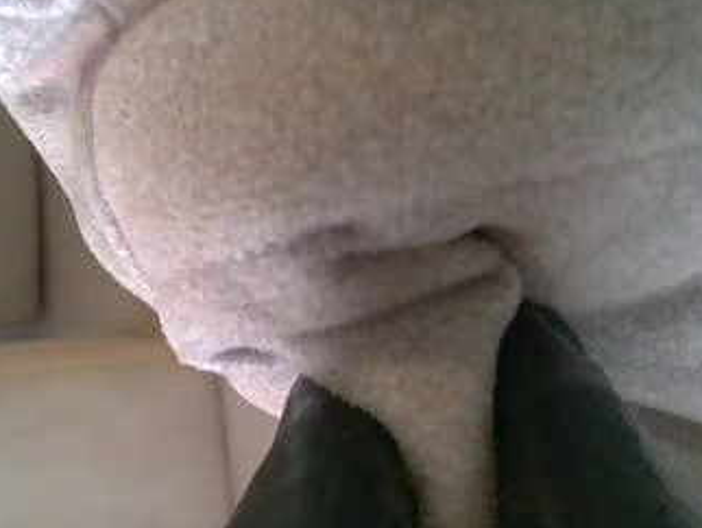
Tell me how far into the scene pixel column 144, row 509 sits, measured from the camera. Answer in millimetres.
Roughly 801 millimeters from the viewpoint.
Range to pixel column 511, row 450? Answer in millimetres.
The camera is 66 millimeters from pixel column 511, row 450.
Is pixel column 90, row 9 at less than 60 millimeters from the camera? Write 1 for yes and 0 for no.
0
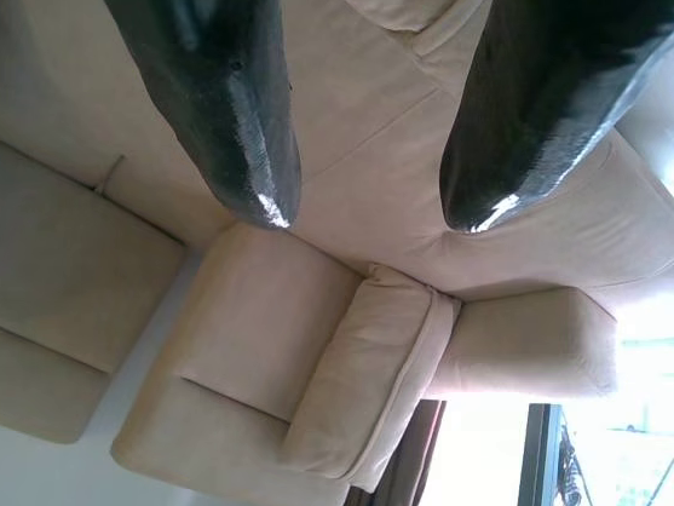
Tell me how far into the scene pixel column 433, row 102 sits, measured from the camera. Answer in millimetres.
Roughly 673 millimeters from the viewpoint.
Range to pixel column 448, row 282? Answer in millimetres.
The camera is 1099 millimeters from pixel column 448, row 282.
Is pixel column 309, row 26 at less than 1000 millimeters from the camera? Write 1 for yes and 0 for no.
1
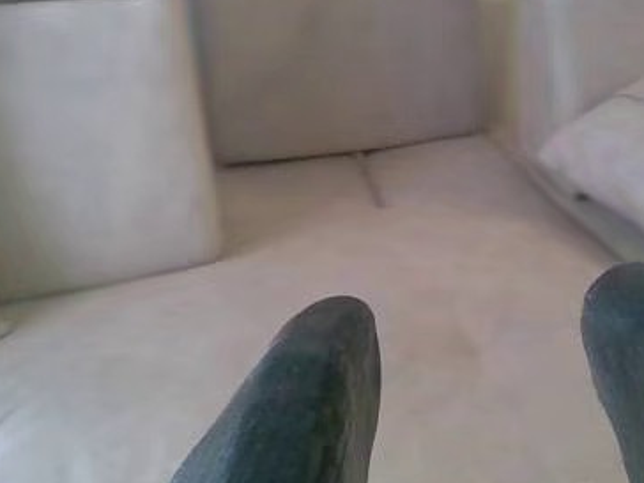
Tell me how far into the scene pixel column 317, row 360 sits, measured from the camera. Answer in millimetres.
Roughly 76 millimeters from the viewpoint.
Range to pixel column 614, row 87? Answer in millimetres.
The camera is 1117 millimeters from pixel column 614, row 87.
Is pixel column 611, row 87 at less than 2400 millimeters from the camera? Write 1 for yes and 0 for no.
1
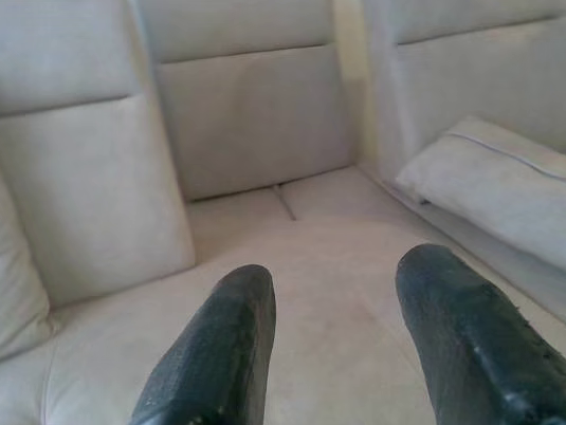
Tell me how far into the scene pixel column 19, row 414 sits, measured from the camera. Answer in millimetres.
Roughly 656 millimeters from the viewpoint.
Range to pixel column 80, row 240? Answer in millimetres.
The camera is 884 millimeters from pixel column 80, row 240.
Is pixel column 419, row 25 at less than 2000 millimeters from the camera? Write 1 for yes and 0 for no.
1
